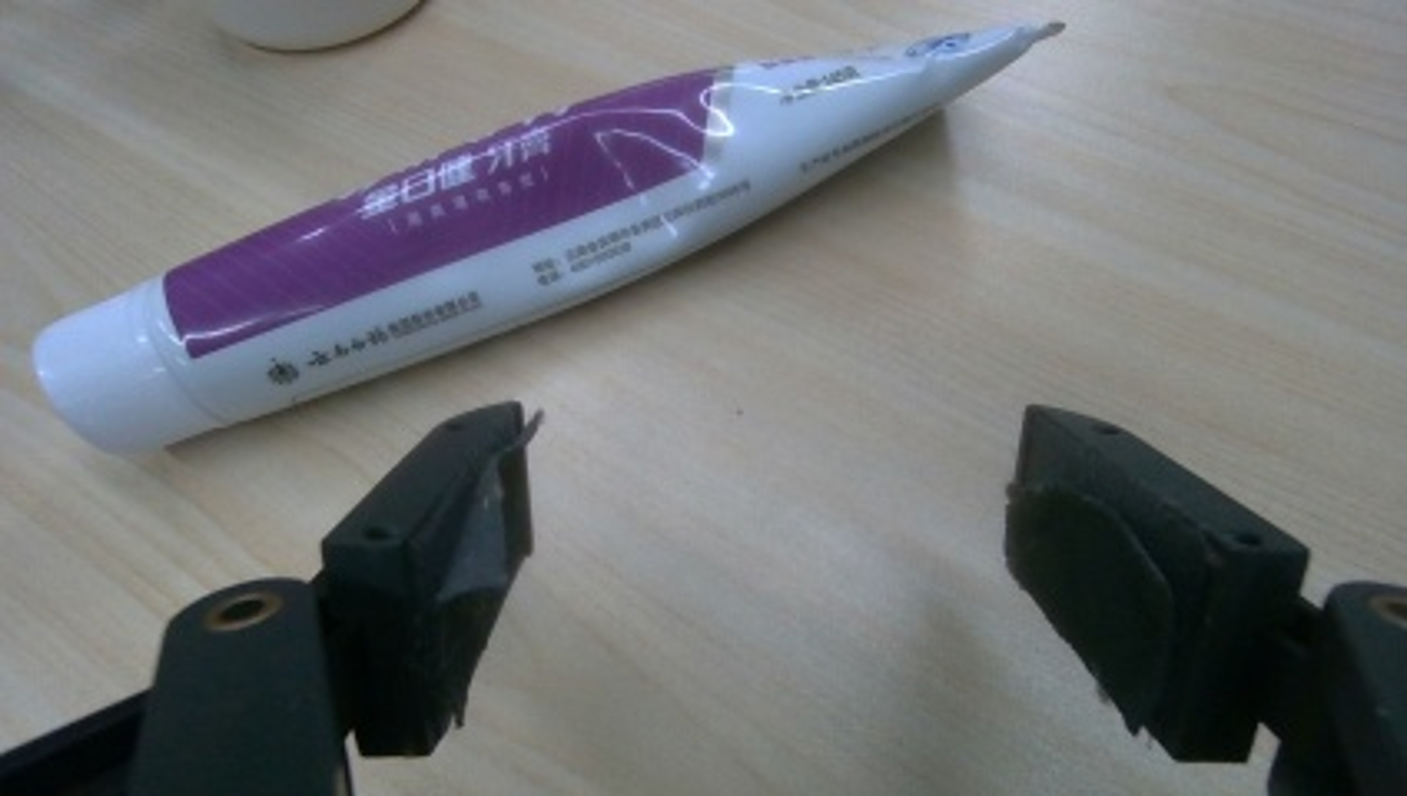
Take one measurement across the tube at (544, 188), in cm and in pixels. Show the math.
True size ~ 3.7 cm
Endpoints: (520, 123), (586, 300)
Size in the image = sqrt((586 - 520)**2 + (300 - 123)**2) = 189 px
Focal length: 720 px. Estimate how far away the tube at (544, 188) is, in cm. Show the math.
Depth = focal length * true size / size in the image = 720 * 3.7 / 189 = 14.1 cm
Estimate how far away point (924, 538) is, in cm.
12.8
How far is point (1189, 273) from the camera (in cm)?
15.3
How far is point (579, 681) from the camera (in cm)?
12.0
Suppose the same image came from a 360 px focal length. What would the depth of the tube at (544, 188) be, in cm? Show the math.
Depth = focal length * true size / size in the image = 360 * 3.7 / 189 = 7.0 cm
